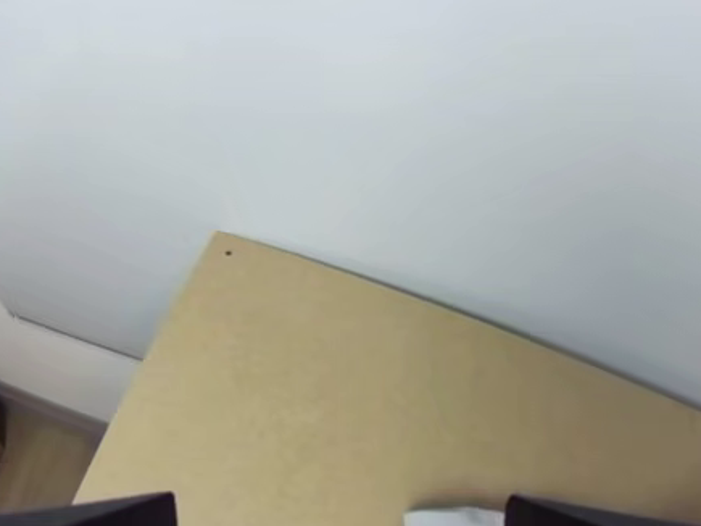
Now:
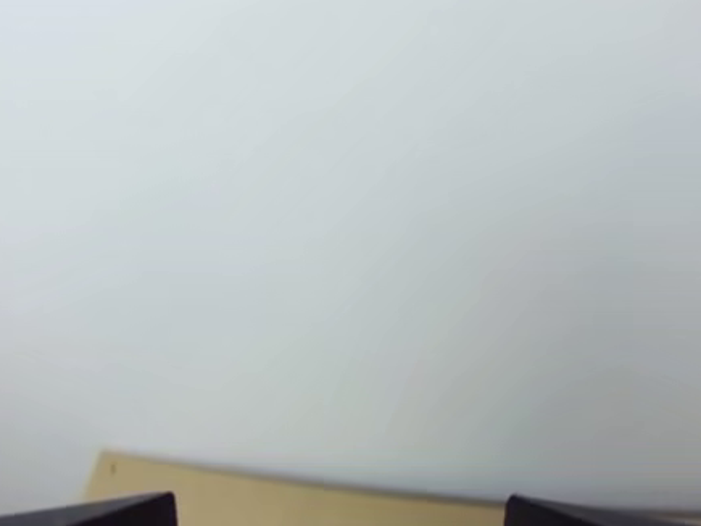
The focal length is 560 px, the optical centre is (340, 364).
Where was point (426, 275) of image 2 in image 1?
[637, 106]
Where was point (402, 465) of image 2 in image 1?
[545, 307]
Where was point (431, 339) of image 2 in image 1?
[620, 178]
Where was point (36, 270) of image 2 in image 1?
[180, 16]
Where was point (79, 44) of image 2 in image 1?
out of view
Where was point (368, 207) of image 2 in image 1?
[595, 15]
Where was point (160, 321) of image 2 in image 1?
[322, 91]
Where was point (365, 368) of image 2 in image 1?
[542, 191]
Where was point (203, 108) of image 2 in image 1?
out of view
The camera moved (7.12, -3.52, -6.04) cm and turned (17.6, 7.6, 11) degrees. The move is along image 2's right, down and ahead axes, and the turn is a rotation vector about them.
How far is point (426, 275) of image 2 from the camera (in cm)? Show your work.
In image 1: (637, 106)
Lens distortion: too large to triangulate
Estimated depth ≈ 49.1 cm
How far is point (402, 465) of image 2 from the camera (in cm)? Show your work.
In image 1: (545, 307)
Lens distortion: too large to triangulate
Estimated depth ≈ 65.0 cm
